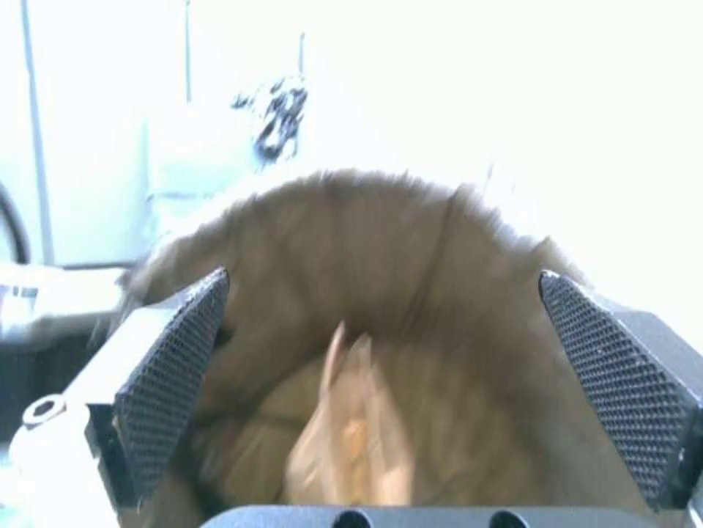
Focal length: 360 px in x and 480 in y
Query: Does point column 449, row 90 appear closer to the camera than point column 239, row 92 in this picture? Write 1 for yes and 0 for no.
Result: 1
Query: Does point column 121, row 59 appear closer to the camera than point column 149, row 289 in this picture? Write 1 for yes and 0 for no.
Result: 0
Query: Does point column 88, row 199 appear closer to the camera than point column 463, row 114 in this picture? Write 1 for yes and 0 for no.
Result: 0
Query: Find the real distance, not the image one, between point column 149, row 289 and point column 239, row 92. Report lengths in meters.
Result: That's roughly 1.65 m.
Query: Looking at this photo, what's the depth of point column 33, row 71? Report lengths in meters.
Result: I'd estimate 1.27 m.
